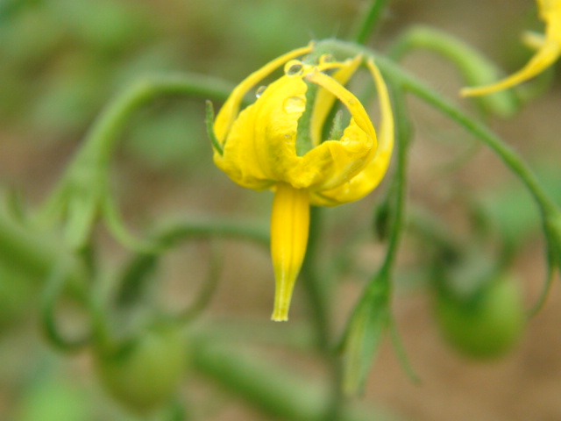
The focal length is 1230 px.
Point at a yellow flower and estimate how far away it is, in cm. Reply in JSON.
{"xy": [294, 168], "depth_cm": 7.1}
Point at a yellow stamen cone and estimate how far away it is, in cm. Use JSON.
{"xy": [287, 242], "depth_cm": 7.3}
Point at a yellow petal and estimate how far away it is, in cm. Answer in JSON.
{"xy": [377, 160], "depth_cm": 7.2}
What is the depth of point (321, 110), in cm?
7.5
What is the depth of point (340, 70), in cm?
7.4
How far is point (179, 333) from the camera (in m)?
0.11
